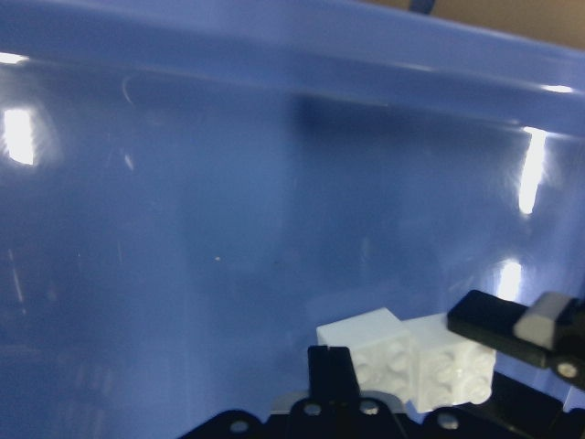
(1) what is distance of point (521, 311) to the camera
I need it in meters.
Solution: About 0.148 m
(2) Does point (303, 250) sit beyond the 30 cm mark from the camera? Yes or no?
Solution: No
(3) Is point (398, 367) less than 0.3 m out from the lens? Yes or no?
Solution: Yes
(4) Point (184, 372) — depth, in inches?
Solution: About 6.4 in
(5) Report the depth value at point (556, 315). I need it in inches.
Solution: About 5.2 in
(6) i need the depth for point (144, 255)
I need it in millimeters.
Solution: About 145 mm
